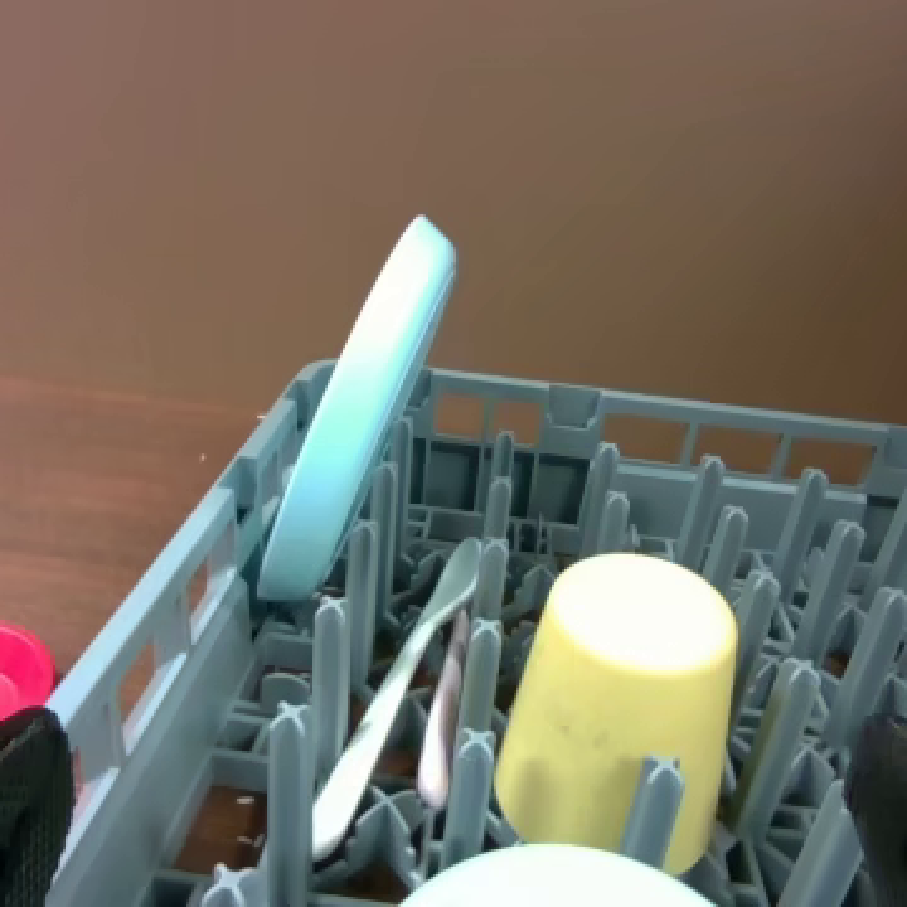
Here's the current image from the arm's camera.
What's the hand-relative offset to the spoon located at column 336, row 804?
Answer: left 4.2 cm, then down 14.6 cm, then forward 12.3 cm
Tell me if the tool tip is pointed at the plate located at column 364, row 394 with no more than 2 cm of miss. Answer yes or no.
Answer: no
How far apart are the jaw tips and the cup located at column 623, row 701?
Answer: 14.5 cm
